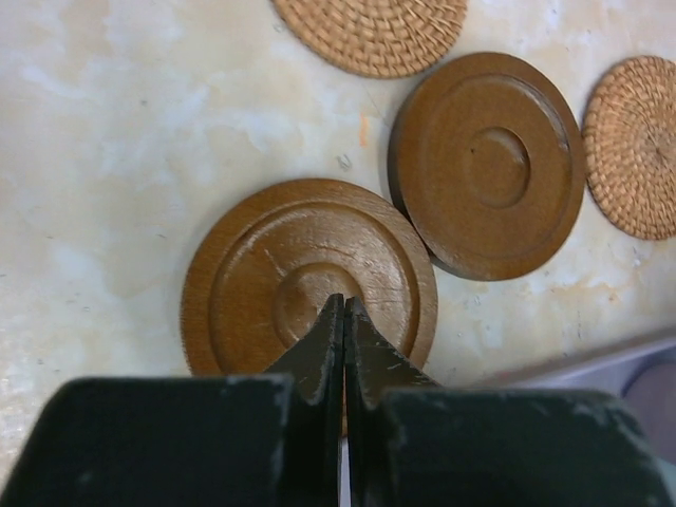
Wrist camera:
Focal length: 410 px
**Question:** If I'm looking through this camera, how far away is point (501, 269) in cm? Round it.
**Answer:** 20cm.

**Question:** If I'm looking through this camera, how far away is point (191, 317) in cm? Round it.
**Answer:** 15cm.

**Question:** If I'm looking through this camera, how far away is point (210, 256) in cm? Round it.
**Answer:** 16cm.

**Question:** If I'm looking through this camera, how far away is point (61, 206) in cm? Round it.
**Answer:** 15cm.

